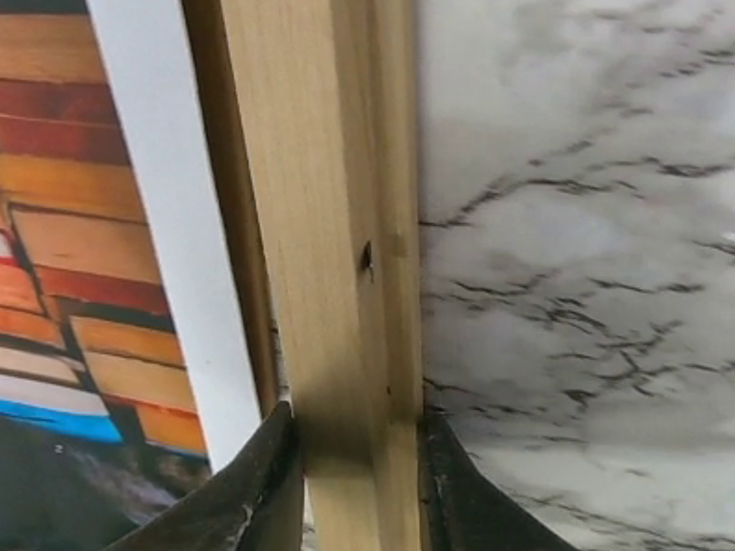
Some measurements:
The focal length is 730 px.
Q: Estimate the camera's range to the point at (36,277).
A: 15.7 centimeters
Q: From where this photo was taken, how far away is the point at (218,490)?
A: 9.8 centimeters
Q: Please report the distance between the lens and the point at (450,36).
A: 10.3 centimeters
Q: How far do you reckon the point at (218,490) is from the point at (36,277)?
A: 8.2 centimeters
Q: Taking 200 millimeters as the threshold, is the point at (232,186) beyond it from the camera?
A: Nope
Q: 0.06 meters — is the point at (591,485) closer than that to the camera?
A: Nope
